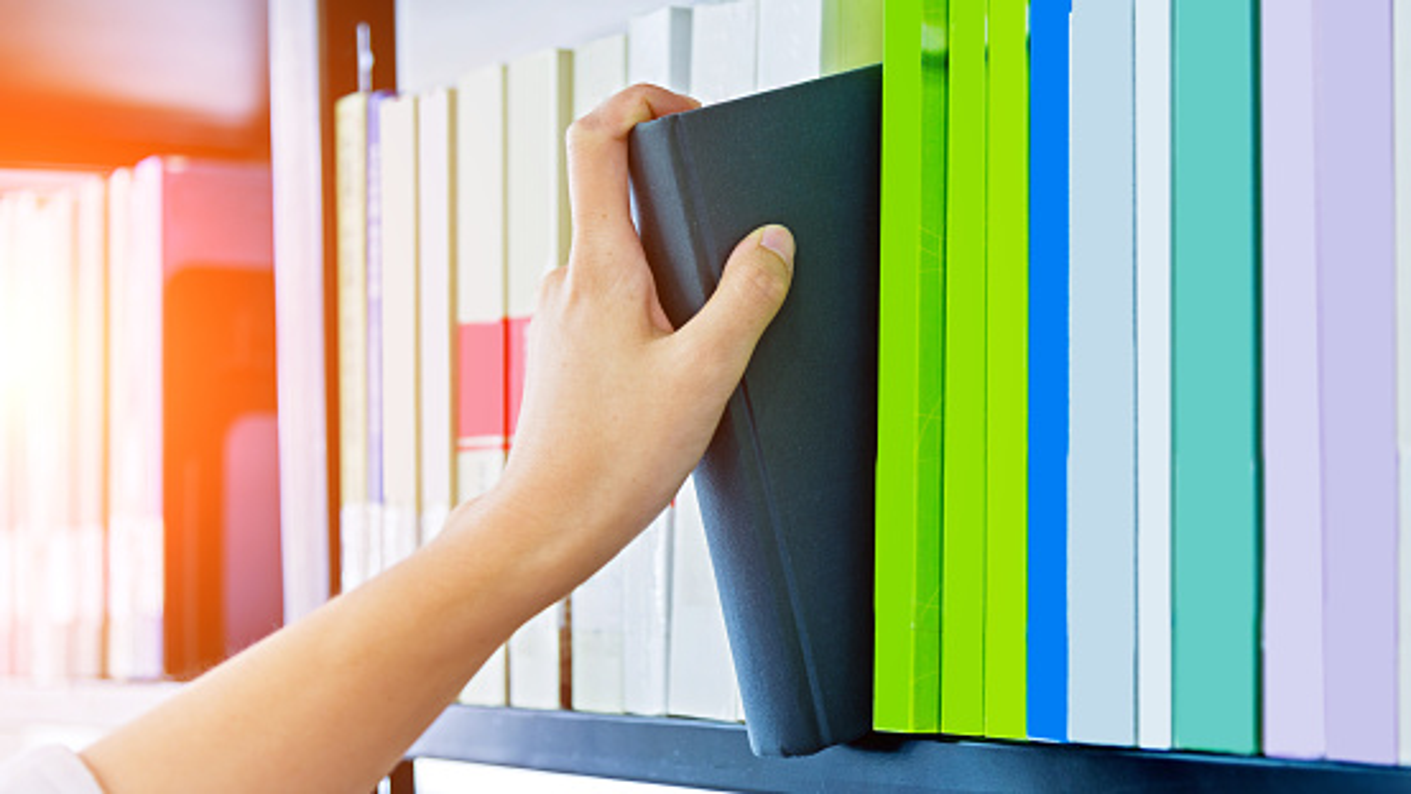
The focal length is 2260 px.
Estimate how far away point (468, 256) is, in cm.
87.0
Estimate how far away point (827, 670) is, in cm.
69.3
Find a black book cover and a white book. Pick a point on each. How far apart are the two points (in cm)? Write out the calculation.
Black book cover: pixel (784, 389), depth ~ 69.8 cm
White book: pixel (608, 580), depth ~ 81.6 cm
Difference in the image plane ~ 9.1 cm
Depth difference = 81.6 - 69.8 = 11.8 cm
Straight-line distance = sqrt(difference in the image plane**2 + depth difference**2) = sqrt(9.1**2 + 11.8**2) = 14.9 cm
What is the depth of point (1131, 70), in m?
0.648
